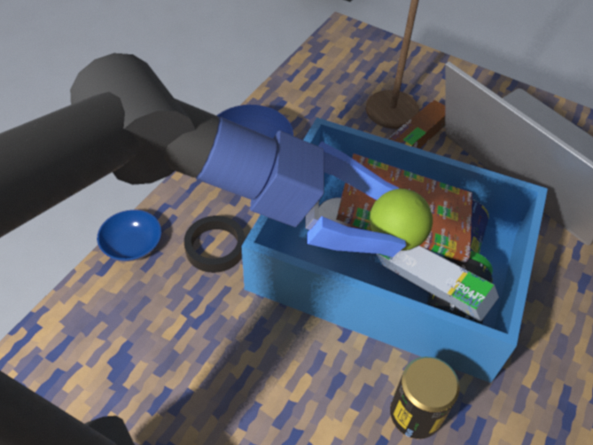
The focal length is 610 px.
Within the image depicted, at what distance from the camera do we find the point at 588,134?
122.0 cm

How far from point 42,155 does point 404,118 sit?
0.905 m

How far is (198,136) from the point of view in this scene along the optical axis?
21.47 inches

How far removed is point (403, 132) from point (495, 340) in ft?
1.575

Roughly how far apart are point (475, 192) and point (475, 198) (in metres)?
0.013

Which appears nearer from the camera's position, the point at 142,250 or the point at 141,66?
the point at 141,66

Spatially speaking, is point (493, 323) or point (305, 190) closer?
point (305, 190)

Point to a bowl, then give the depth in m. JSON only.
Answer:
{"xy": [128, 235], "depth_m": 1.040}

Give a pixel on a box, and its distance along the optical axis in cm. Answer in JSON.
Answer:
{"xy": [444, 280], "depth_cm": 87.1}

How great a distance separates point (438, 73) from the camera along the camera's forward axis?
52.73 inches

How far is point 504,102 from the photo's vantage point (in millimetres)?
971

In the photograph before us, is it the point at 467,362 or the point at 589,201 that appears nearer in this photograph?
the point at 467,362

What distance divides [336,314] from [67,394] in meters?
0.399

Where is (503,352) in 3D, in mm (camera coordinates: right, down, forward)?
(281, 176, 832)

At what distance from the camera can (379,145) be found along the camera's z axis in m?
1.038

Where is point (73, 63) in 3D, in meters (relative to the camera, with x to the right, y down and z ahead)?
(-0.923, -0.658, 2.541)

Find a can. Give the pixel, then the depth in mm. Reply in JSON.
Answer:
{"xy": [424, 397], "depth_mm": 773}

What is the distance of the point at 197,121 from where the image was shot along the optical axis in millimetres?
548

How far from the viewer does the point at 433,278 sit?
2.885 feet

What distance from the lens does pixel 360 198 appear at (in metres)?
0.941
